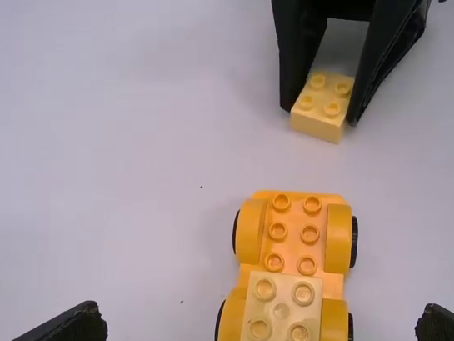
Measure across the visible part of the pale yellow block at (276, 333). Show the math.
Actual size ≈ 3.1 cm
Endpoints: (242, 330), (319, 337)
Size in pixels = √((319 - 242)² + (337 - 330)²) = 77 px
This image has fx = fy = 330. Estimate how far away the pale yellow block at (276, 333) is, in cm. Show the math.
Distance from the camera = focal length × actual size / size in pixels = 330 × 3.1 / 77 = 13.3 cm
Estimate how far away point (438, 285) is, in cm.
16.3
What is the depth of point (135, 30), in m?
0.280
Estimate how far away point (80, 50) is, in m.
0.281
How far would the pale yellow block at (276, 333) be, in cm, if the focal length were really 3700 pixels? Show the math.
Distance from the camera = focal length × actual size / size in pixels = 3700 × 3.1 / 77 = 149.0 cm
